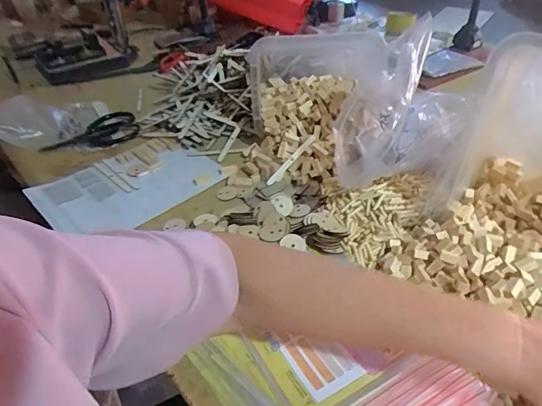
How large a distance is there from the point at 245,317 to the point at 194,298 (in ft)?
0.190

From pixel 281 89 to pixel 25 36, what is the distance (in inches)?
34.43

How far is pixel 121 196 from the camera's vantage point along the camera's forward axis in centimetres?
67.6

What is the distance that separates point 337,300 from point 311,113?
19.56 inches

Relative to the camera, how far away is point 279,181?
26.68 inches

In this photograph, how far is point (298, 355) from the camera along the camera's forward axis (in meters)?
0.426

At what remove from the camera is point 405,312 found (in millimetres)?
312

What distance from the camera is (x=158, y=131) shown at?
2.619ft

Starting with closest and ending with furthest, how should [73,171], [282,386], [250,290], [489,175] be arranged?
[250,290] < [282,386] < [489,175] < [73,171]

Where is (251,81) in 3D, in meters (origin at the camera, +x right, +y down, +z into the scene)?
(-0.040, -0.246, 0.845)

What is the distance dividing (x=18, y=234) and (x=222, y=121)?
0.597 meters

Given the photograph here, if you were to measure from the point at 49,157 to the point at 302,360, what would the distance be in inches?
23.92

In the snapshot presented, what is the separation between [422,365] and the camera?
39.0 centimetres

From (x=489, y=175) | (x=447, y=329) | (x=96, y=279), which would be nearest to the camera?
(x=96, y=279)

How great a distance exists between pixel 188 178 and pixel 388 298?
450 mm

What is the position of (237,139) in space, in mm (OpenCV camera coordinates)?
(-64, -120, 789)

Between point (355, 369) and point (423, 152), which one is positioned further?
point (423, 152)

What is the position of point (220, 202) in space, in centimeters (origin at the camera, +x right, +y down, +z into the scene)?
(-8.0, -0.2, 66.1)

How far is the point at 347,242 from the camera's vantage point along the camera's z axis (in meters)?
0.554

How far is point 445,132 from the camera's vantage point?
25.86 inches

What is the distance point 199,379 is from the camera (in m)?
0.433

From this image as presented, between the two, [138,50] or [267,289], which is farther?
[138,50]

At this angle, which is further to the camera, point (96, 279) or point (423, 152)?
point (423, 152)
